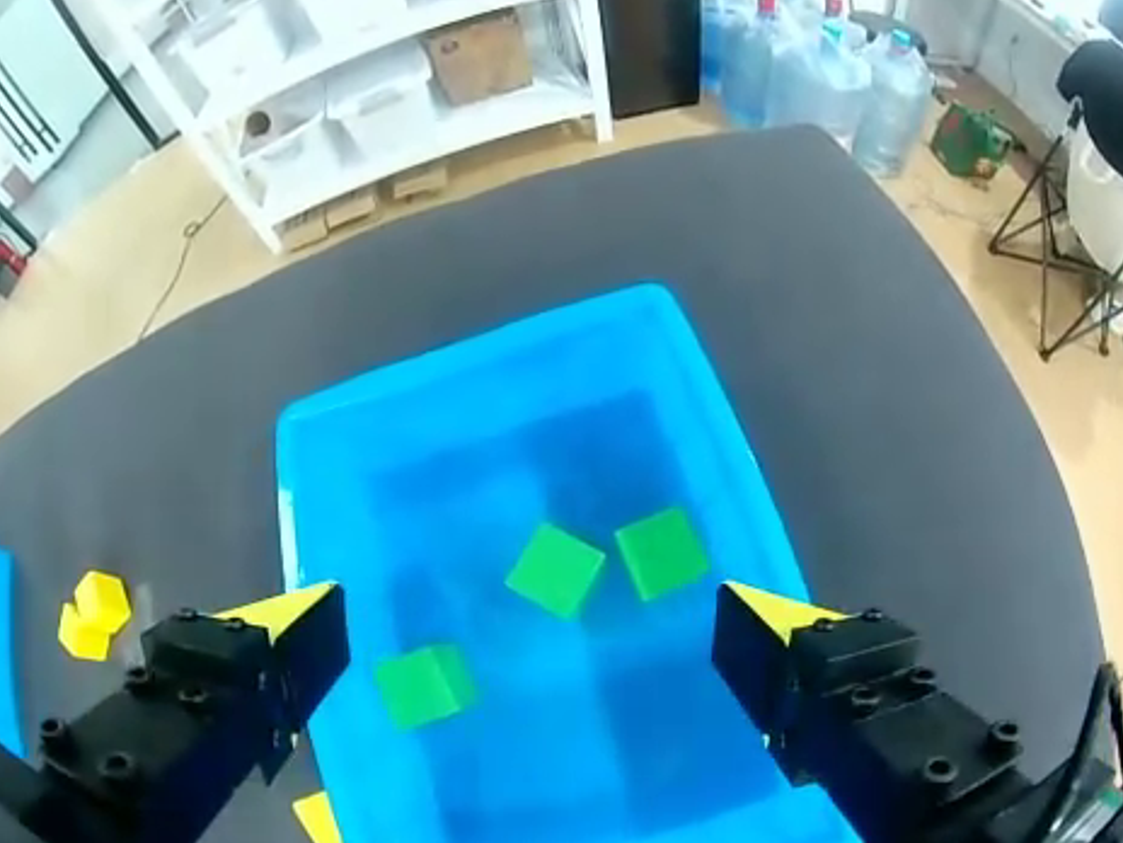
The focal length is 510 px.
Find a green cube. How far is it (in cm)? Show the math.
Location: (557, 572)
Edge pixels: (523, 552), (589, 588)
Span in pixels = sqrt((589 - 523)^2 + (588 - 552)^2) = 75 px
True span: about 2.9 cm
Depth = focal length * true span / span in pixels = 510 * 2.9 / 75 = 19.7 cm
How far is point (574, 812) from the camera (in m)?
0.17
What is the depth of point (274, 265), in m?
1.43
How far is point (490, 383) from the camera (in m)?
0.20
